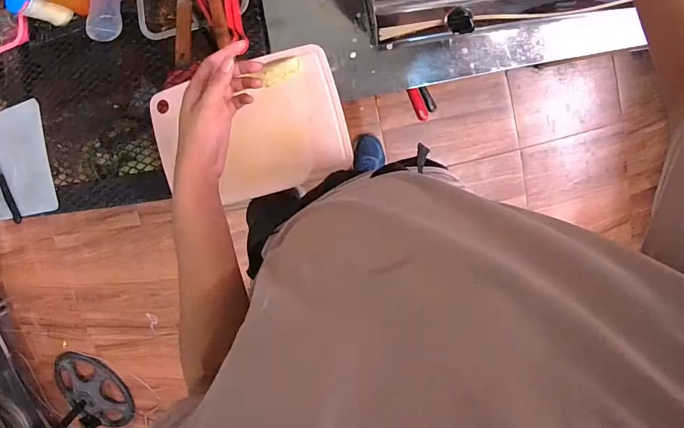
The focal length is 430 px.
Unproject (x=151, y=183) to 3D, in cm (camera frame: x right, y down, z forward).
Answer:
(-36.8, -4.7, 78.1)

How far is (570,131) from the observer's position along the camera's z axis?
144.6 cm

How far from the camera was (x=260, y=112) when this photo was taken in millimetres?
726

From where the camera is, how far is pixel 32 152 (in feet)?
2.456

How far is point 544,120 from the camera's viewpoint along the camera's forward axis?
1.445 m

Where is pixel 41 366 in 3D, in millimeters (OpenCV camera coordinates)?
(-1519, 884, 1746)

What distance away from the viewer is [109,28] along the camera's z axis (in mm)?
616

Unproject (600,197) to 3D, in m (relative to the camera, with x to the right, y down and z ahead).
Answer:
(0.995, -0.017, 1.458)

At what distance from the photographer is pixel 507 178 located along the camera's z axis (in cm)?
148.7

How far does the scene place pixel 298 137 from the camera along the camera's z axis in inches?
28.88

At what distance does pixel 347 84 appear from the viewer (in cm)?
73.0

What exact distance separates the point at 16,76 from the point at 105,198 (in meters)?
0.369

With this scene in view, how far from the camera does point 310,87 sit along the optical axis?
0.712 m
